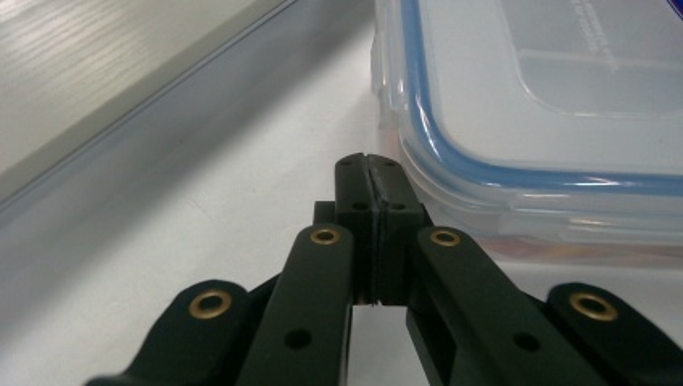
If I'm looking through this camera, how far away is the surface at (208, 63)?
Approx. 16.7 centimeters.
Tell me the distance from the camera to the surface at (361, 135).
Approx. 15.5 centimeters.
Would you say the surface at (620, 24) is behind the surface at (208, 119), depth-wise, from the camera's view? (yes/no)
Yes.
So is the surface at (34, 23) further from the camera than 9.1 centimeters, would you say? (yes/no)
Yes.
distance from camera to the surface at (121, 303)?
Approx. 11.6 centimeters.
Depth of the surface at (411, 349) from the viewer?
Approx. 11.6 centimeters.
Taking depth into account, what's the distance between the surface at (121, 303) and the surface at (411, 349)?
Approx. 9.8 centimeters.
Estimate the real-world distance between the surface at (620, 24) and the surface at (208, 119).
Approx. 24.0 centimeters.
